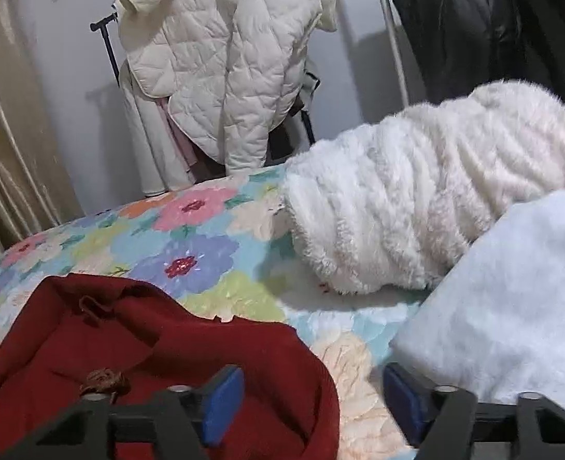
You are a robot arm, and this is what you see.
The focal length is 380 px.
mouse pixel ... Not in frame.
3D dist the crumpled dark red knitted garment at [151, 356] to the spot at pixel [161, 232] (centimeters) ... 34.4
floral quilted bedspread visible ... 1.
